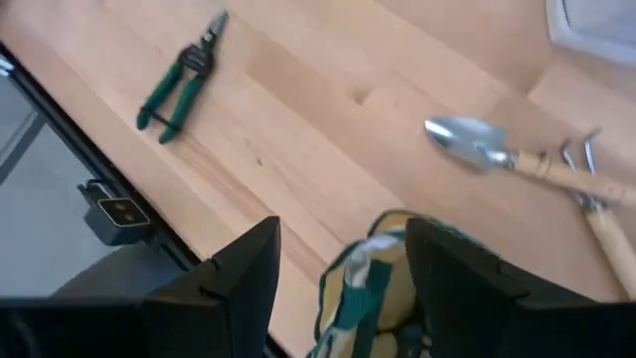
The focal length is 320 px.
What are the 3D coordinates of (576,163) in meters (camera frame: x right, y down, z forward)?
(0.221, -0.011, 0.272)

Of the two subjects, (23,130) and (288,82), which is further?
(23,130)

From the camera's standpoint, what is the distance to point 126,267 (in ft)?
1.229

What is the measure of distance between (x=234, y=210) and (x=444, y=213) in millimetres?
214

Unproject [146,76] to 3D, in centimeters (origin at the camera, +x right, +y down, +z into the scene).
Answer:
(-21.1, -12.5, 39.8)

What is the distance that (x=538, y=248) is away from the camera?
0.274 meters

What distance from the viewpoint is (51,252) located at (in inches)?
58.89

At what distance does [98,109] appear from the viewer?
413 mm

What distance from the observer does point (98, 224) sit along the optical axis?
32.5 centimetres

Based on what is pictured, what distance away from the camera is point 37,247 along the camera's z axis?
59.89 inches

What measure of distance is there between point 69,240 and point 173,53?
4.976 ft

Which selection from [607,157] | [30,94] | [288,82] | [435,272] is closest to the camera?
[435,272]

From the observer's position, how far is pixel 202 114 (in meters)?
0.372

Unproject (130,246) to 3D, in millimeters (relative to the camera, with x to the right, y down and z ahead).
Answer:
(-218, 81, 376)

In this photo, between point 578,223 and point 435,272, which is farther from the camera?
point 578,223

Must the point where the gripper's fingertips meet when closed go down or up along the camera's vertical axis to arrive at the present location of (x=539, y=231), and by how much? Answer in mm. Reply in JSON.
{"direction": "down", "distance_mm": 28}

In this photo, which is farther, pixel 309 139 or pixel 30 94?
pixel 30 94

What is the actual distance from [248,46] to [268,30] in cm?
2.9

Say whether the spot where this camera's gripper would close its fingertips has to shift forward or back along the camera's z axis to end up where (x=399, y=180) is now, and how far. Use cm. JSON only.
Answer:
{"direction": "forward", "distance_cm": 20.0}

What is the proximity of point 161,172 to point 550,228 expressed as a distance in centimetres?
39.9

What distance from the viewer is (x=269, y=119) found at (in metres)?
0.350

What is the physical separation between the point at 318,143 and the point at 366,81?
0.079 meters

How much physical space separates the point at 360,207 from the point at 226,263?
0.830 ft

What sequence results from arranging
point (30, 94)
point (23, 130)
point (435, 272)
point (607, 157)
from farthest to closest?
point (23, 130) → point (30, 94) → point (607, 157) → point (435, 272)

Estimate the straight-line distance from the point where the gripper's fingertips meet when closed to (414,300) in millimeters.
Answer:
104

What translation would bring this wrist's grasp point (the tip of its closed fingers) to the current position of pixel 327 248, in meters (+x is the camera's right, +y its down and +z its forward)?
(0.000, 0.052, 0.211)

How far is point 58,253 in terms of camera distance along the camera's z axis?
148.3 cm
